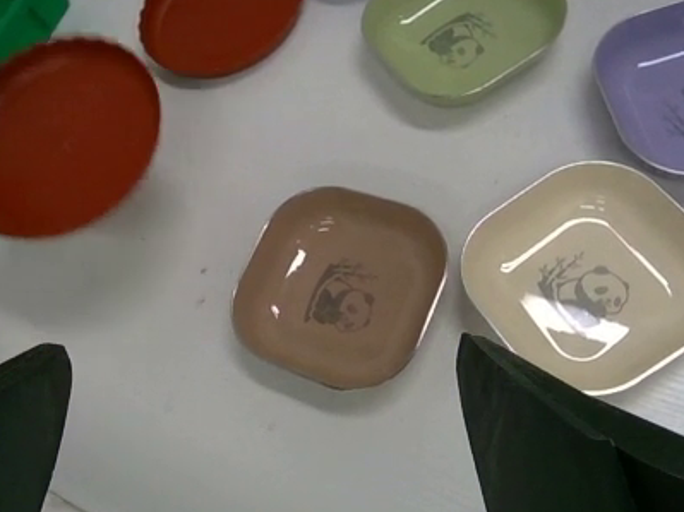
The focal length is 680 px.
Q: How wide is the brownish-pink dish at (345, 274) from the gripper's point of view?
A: Approximately 138 millimetres
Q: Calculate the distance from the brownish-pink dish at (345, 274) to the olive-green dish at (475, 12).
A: Approximately 256 millimetres
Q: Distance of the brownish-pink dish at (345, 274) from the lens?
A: Approximately 512 millimetres
